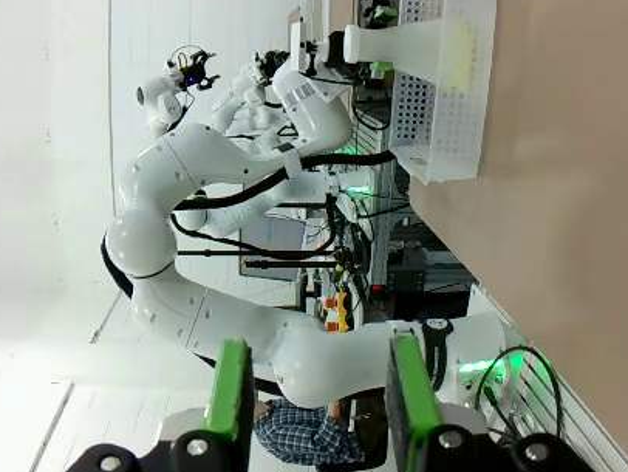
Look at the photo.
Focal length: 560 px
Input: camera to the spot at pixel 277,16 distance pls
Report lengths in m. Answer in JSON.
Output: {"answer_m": 4.50}
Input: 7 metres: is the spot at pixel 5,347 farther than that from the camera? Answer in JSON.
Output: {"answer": false}
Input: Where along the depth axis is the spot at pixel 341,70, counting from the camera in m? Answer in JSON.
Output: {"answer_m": 0.85}
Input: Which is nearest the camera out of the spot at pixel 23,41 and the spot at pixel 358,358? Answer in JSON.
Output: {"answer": "spot at pixel 358,358"}
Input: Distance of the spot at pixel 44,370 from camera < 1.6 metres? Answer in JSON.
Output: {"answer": false}
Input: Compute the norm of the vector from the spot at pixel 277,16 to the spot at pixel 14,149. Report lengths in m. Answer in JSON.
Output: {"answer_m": 2.59}
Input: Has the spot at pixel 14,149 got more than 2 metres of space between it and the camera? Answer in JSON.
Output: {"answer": true}
